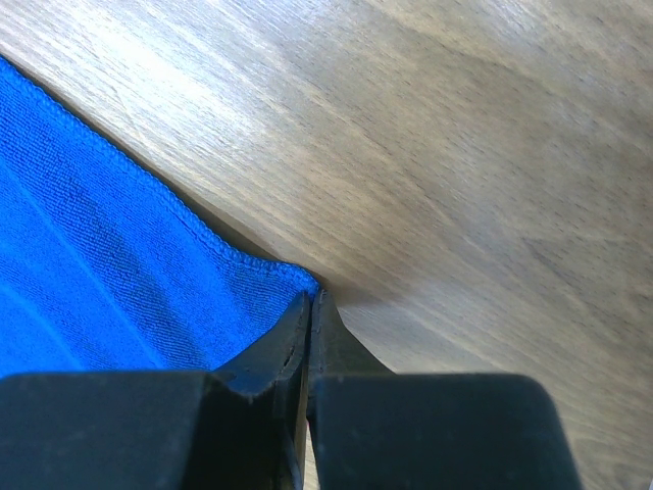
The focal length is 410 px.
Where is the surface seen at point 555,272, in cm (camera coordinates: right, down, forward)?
(7.4, 0.8, 13.1)

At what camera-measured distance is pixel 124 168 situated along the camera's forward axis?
0.137m

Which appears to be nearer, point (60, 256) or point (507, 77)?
point (507, 77)

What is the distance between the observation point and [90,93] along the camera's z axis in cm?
12.9

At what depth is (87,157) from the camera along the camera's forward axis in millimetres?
137

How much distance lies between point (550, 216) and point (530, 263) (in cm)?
1.7

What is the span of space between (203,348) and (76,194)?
0.262 ft

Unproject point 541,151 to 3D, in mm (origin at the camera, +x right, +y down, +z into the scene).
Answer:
(61, -27, 114)

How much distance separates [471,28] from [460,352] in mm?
110

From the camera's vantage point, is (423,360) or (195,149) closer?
(195,149)

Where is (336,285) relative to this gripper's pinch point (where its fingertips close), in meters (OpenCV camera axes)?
(0.008, -0.006, 0.000)

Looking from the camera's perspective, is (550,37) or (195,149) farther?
(195,149)

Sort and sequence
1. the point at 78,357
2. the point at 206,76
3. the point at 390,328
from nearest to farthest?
the point at 206,76 → the point at 390,328 → the point at 78,357

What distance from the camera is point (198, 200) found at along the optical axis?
141 millimetres

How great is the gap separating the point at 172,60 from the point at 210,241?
0.059m

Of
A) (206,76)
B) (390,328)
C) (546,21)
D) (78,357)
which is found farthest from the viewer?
(78,357)

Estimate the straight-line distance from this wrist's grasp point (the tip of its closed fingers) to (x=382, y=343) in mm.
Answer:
34

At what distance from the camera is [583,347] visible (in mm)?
144

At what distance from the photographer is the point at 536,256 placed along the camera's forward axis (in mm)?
130

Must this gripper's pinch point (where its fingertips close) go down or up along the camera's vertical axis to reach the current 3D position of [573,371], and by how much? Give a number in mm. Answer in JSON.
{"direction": "down", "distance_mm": 27}

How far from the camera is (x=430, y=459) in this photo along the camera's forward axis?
3.0 centimetres

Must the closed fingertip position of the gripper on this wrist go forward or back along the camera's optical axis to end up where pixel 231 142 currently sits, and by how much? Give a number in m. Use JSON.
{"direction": "back", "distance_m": 0.021}

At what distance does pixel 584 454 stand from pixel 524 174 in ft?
0.433

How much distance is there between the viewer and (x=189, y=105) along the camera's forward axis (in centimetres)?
12.5

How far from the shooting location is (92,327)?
0.182 metres

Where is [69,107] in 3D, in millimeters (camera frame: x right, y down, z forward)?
(-86, -47, 132)

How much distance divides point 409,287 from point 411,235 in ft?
0.069
